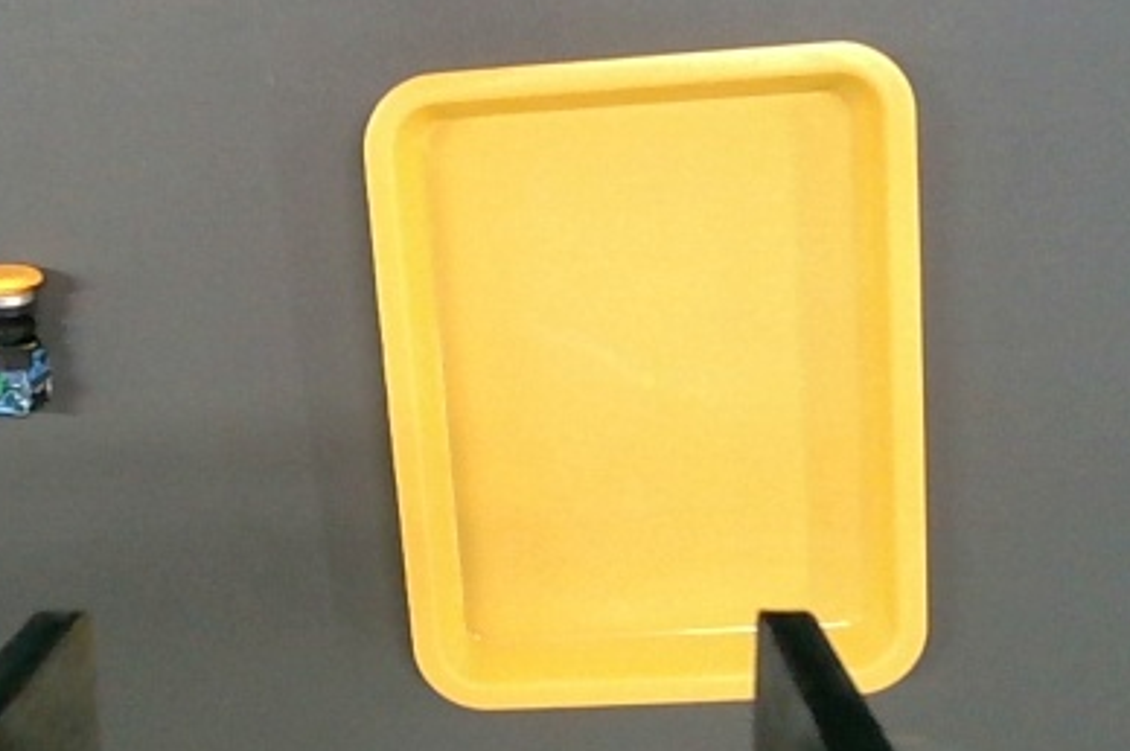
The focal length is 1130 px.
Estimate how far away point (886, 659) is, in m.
0.575
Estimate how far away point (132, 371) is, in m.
0.615
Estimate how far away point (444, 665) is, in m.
0.598
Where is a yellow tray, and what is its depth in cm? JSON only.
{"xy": [648, 257], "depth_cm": 57.9}
